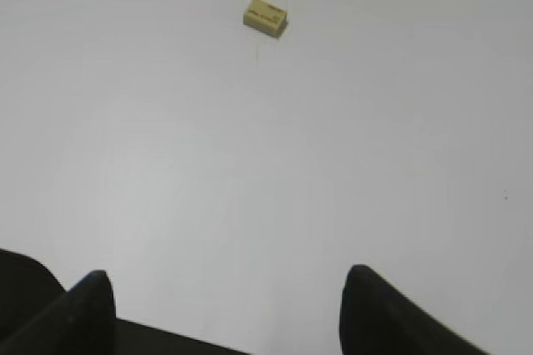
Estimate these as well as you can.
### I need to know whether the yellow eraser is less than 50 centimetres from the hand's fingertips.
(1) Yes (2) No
1

